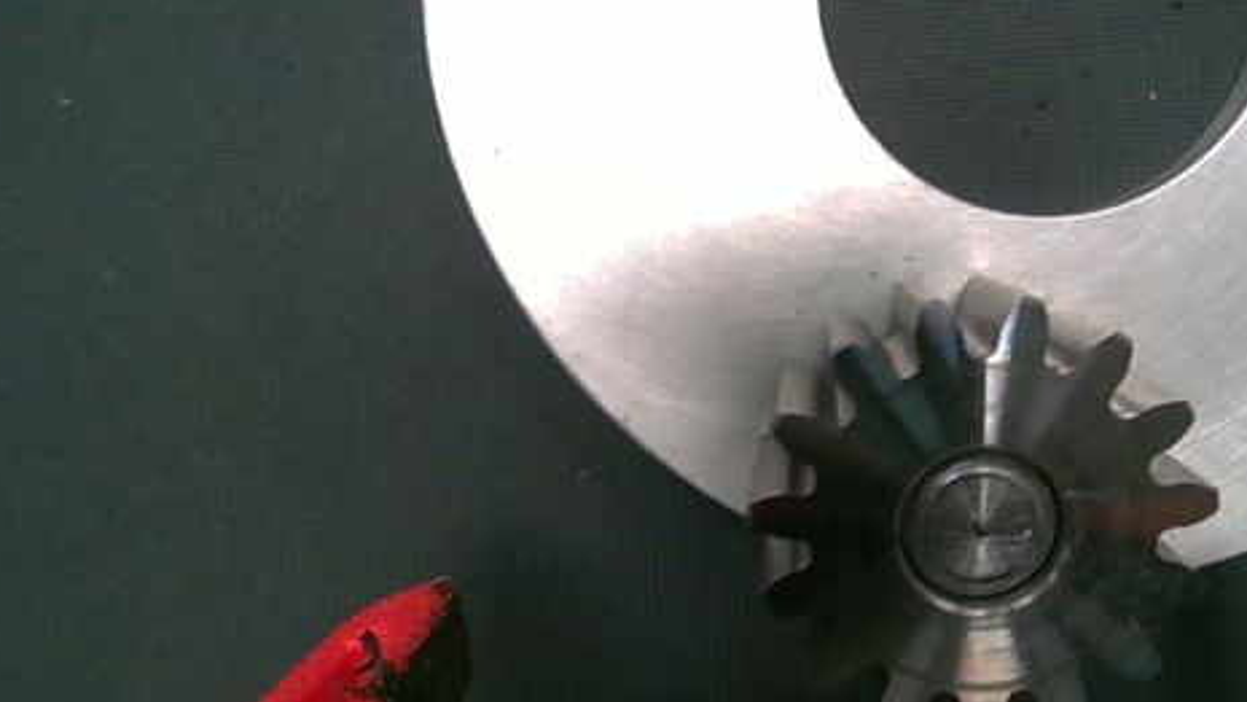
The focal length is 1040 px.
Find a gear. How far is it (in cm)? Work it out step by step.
Position in the image: (963, 512)
Opposite edges: (766, 436), (1178, 601)
Size in the image = √((1178 - 766)² + (601 - 436)²) = 444 px
Real size ≈ 4.1 cm
Distance = focal length · real size / size in the image = 1040 · 4.1 / 444 = 9.6 cm
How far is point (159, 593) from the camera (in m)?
0.13
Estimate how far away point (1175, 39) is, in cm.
11.9
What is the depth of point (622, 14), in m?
0.11
